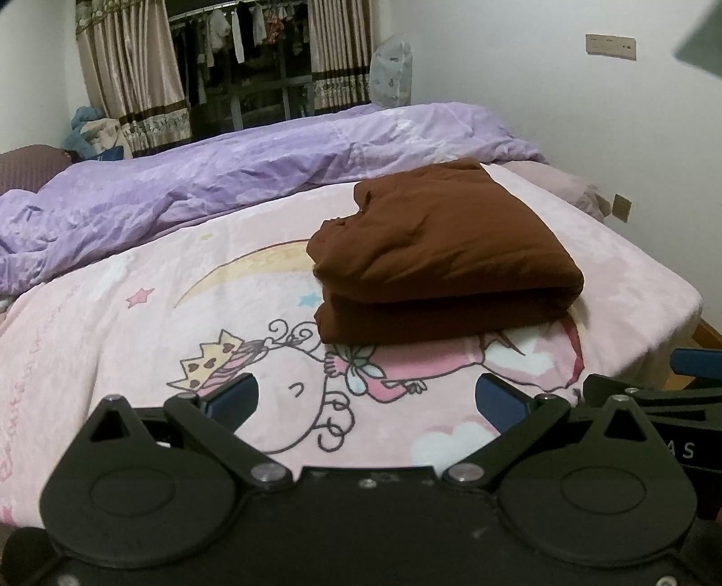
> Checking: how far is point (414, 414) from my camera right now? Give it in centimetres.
25.7 cm or so.
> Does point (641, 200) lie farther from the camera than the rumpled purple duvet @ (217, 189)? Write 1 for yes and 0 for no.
1
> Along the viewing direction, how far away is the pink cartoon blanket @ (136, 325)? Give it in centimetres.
Its depth is about 39.9 cm.
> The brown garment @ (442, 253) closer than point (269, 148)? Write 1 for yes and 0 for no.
1
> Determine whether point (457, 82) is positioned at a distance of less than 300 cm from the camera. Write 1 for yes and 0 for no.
1
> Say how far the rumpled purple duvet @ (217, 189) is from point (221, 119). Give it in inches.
Roughly 103.1 in in a straight line.
